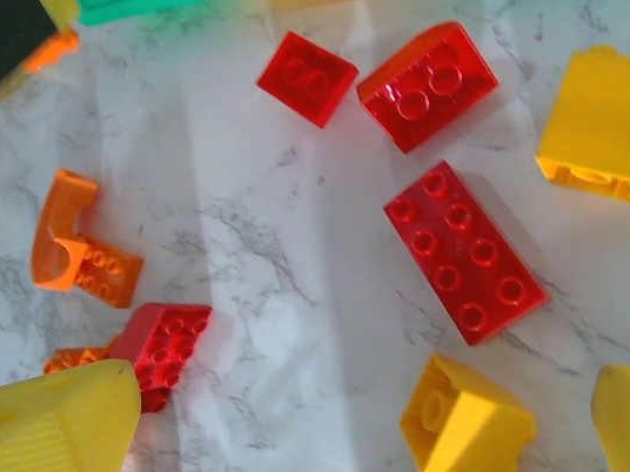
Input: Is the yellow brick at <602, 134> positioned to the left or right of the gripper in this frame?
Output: Right
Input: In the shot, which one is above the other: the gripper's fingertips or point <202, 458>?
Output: The gripper's fingertips
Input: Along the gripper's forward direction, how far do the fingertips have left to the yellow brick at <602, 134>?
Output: About 2.7 in
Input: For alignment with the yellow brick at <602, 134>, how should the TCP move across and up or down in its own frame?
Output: 2.8 in right; 1.3 in up
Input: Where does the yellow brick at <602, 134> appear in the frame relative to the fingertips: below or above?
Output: Above
